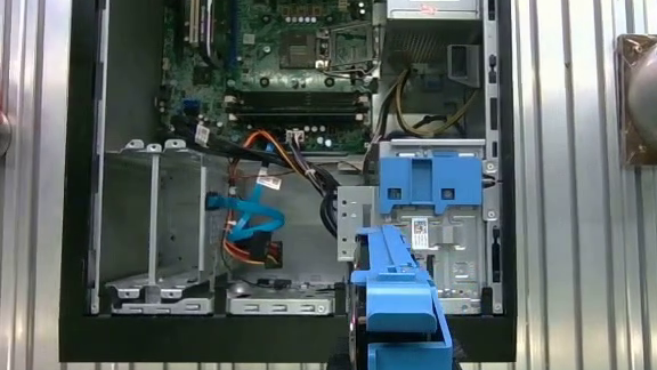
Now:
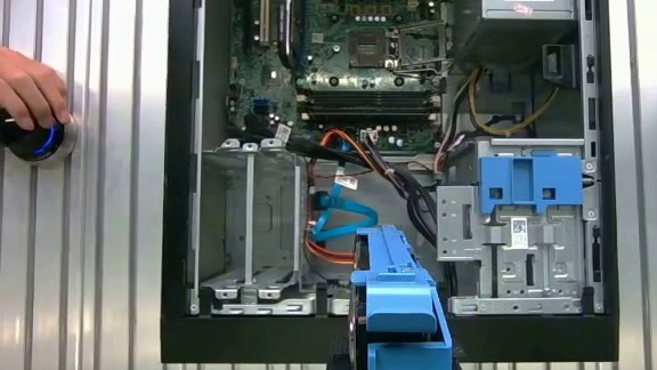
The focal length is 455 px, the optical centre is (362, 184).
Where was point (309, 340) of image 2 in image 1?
[207, 339]
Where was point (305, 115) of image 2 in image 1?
[232, 116]
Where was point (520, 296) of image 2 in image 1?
hidden
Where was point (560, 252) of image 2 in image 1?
[461, 253]
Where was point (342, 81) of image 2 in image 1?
[273, 82]
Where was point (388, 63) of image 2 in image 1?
[318, 63]
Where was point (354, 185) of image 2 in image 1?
[277, 185]
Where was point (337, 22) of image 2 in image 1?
[268, 23]
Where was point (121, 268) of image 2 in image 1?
[55, 268]
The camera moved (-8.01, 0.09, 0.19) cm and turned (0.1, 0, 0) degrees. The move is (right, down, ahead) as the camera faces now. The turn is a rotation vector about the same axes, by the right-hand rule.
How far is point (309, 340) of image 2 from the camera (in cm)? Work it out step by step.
Same point in image 1: (207, 339)
Lens distortion: small
Without the rotation = (207, 339) rotated by (-0.1, 0, 0) degrees = (207, 340)
Shift in x = 207 - 309 = -102 px
Pixels from centre = 207 - 362 = -155 px
Depth = (focal length * move right - pixels from centre * move ahead) / shift = (455 * (-8.01) - (-155) * 0.19) / (-102) = (-3644.55 - (-29.45)) / (-102) = -3615.1 / (-102) = 35.4 cm
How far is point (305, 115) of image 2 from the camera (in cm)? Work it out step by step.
Same point in image 1: (232, 116)
Lens distortion: small
Without the rotation = (232, 116) rotated by (-0.1, 0, 0) degrees = (232, 117)
Shift in x = 232 - 305 = -73 px
Pixels from centre = 232 - 362 = -130 px
Depth = (focal length * move right - pixels from centre * move ahead) / shift = (455 * (-8.01) - (-130) * 0.19) / (-73) = (-3644.55 - (-24.7)) / (-73) = -3619.85 / (-73) = 49.6 cm
